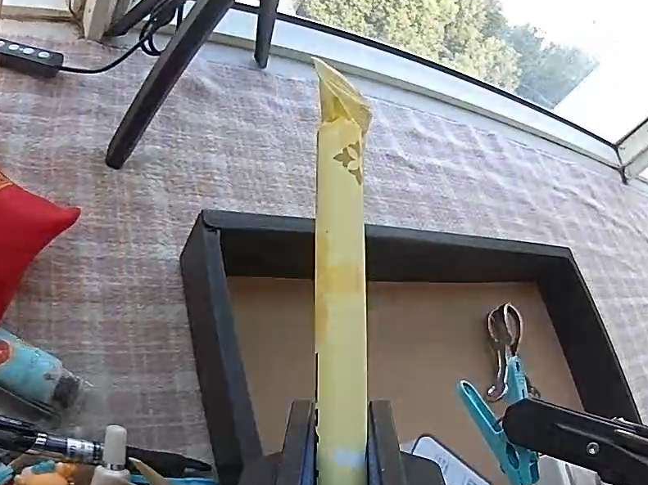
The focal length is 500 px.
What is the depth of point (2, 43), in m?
0.28
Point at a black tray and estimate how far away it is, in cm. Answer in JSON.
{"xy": [219, 358], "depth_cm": 22.6}
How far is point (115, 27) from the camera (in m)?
0.34
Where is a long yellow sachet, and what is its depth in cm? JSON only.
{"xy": [341, 303], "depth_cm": 11.4}
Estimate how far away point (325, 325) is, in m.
0.11
